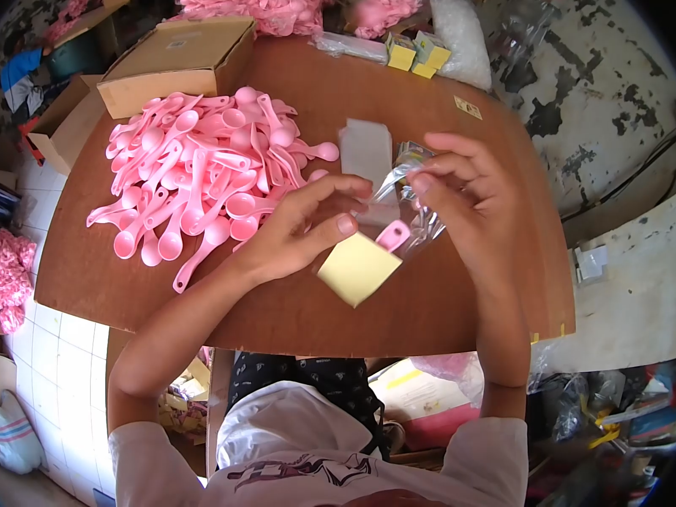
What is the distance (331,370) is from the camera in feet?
1.477

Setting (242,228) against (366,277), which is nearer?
(366,277)

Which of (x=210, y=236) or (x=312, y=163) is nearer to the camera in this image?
(x=210, y=236)

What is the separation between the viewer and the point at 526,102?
1.149 metres

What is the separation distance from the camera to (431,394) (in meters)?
0.988

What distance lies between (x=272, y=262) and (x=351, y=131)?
296 mm

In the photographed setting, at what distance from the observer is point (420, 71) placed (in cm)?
58.3

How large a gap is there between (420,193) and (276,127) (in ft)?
0.864

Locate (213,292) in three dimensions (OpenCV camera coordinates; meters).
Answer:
(-0.116, 0.037, 0.224)

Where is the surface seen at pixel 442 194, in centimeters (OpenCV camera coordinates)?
(7.8, -4.4, 18.1)

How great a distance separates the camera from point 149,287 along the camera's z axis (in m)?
0.277

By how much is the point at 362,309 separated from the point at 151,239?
0.999 feet

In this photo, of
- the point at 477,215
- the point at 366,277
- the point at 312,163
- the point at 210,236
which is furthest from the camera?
the point at 312,163

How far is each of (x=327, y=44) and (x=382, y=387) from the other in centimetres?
131.8

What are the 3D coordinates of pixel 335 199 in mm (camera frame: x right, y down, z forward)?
(-3, -58, 279)

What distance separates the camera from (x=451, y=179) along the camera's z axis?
0.674 ft

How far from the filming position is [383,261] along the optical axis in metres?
0.241

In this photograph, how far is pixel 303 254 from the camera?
0.212 metres

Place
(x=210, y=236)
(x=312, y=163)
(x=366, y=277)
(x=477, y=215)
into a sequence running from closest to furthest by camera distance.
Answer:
(x=477, y=215) → (x=366, y=277) → (x=210, y=236) → (x=312, y=163)

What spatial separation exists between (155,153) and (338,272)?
0.293 metres

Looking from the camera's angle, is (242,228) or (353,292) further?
(242,228)

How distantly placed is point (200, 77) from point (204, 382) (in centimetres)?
90.3

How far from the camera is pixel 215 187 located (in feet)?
0.965
